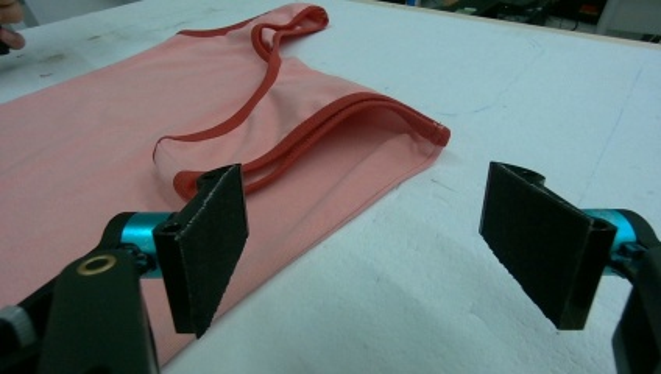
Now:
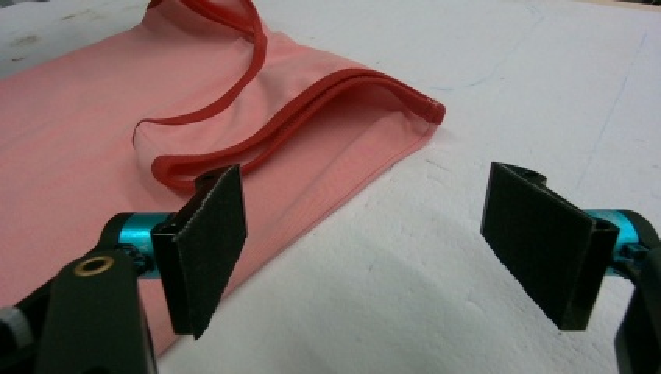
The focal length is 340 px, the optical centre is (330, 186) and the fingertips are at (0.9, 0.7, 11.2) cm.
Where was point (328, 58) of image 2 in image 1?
[339, 82]
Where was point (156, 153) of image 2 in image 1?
[176, 168]
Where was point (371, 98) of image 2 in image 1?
[380, 121]
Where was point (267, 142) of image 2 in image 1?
[280, 159]
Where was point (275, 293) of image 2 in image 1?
[285, 300]
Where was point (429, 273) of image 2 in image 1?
[434, 286]
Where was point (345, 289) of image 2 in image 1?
[353, 298]
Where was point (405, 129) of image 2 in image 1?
[411, 150]
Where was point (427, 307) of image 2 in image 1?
[432, 318]
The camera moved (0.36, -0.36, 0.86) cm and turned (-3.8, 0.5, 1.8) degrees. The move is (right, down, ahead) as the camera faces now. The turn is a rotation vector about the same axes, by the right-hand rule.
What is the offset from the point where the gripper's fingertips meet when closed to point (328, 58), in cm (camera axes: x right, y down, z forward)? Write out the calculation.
Same point in image 1: (339, 82)
Lens distortion: small
With the camera's turn undone = (339, 82) rotated by (3.8, -0.5, -1.8) degrees = (332, 57)
Disparity in x = 332 - 328 = 4 px, too small to triangulate
Depth ≈ 19.8 cm
Right of the camera = (x - centre x) · depth / focal length = (328 - 330) · 19.8 / 340 = -0.1 cm
Down from the camera = (y - centre y) · depth / focal length = (58 - 186) · 19.8 / 340 = -7.5 cm
From the fingertips = (right, down, depth) - fingertips = (-0.1, -7.5, 19.8) - (0.9, 0.7, 11.2) = (-1.0, -8.2, 8.6) cm
Between the fingers? no
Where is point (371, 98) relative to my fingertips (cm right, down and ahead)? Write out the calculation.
Same point in image 1: (380, 121)
Lens distortion: small
With the camera's turn undone = (380, 121) rotated by (3.8, -0.5, -1.8) degrees = (375, 96)
Disparity in x = 375 - 371 = 4 px, too small to triangulate
Depth ≈ 19.0 cm
Right of the camera = (x - centre x) · depth / focal length = (371 - 330) · 19.0 / 340 = 2.3 cm
Down from the camera = (y - centre y) · depth / focal length = (98 - 186) · 19.0 / 340 = -4.9 cm
From the fingertips = (right, down, depth) - fingertips = (2.3, -4.9, 19.0) - (0.9, 0.7, 11.2) = (1.4, -5.6, 7.8) cm
Between the fingers? no
